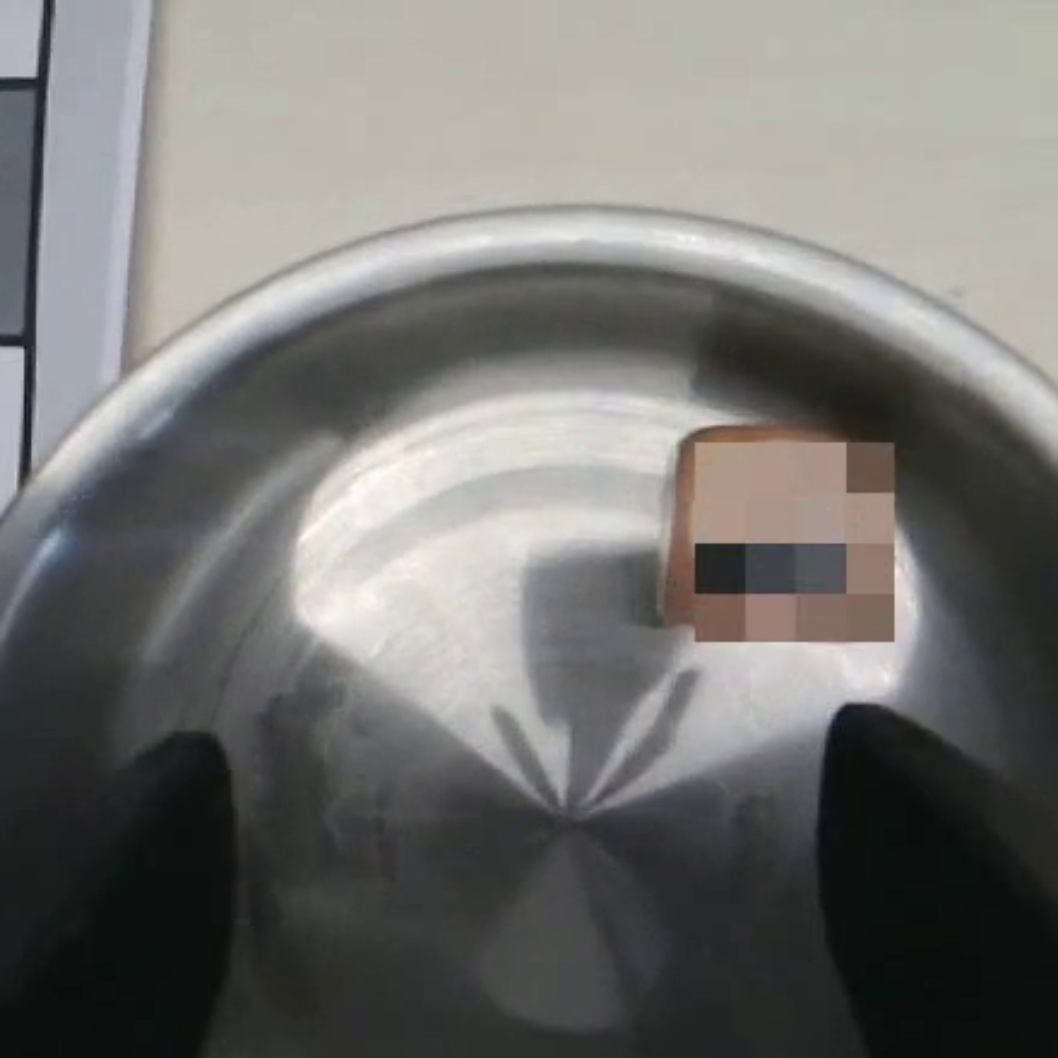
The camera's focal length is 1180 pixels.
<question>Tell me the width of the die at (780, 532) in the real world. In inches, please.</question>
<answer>around 1.2 in</answer>
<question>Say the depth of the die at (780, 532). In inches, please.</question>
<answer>around 6.4 in</answer>
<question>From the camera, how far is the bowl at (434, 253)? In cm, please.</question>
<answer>around 15.8 cm</answer>
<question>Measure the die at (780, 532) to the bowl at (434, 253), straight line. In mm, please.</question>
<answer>around 60 mm</answer>
